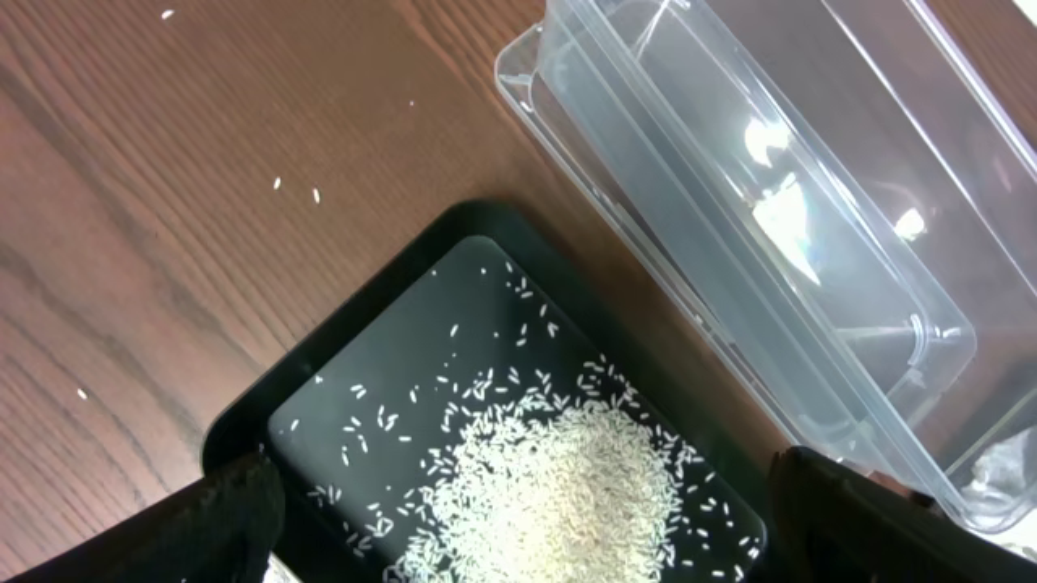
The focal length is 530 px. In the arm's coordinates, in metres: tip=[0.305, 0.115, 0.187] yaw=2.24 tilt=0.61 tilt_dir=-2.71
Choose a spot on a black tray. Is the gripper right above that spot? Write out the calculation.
Black tray: pixel (315, 556)
Where the gripper would land: (461, 401)
Gap right in the image ≈ -0.071 m
Gap up in the image ≈ -0.077 m
Image right, in the arm's axes = (cos(yaw), sin(yaw)) = (cos(2.24), sin(2.24)) = (-0.620, 0.784)
Image up, in the arm's axes = (-sin(yaw), cos(yaw)) = (-0.784, -0.620)
Move = gap right * image right + gap up * image up = -0.071 * (-0.620, 0.784) + (-0.077) * (-0.784, -0.620) = (0.104, -0.008) m
Target = tip + move = (0.305, 0.115) + (0.104, -0.008) = (0.409, 0.107) m
Length of the move = sqrt(0.104^2 + (-0.008)^2) = 0.104 m
Lined up (within 0.02 m)? 0.104 >= 0.02, so no
